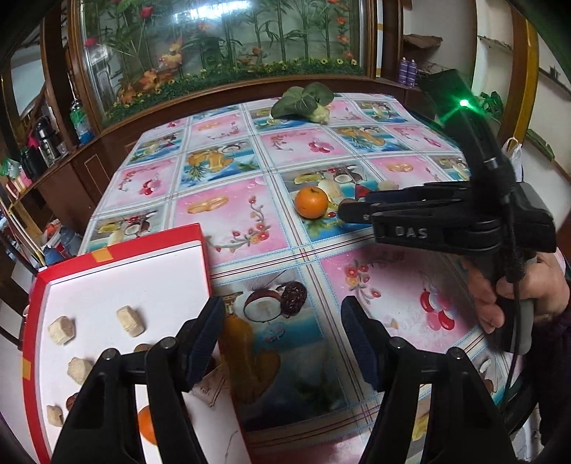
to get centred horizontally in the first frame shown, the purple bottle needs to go left.
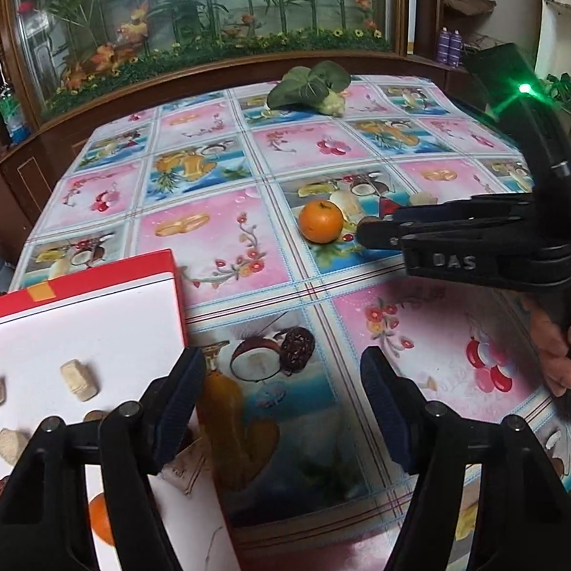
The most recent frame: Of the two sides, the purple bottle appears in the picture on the right.
